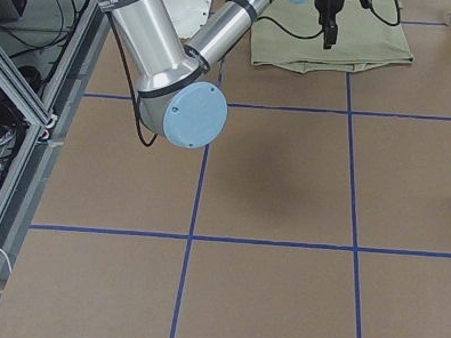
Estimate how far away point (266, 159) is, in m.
1.148
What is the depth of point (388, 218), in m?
1.052
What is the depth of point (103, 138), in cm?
118.4
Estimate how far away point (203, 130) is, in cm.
72.4
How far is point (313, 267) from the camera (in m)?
0.982
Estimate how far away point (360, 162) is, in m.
1.146
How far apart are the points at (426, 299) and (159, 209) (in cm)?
66.4
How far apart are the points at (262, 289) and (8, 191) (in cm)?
148.7
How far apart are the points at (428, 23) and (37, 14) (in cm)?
227.0
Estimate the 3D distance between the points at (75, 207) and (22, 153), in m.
1.145
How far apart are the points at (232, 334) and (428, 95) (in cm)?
86.0
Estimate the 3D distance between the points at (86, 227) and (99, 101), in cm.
39.5
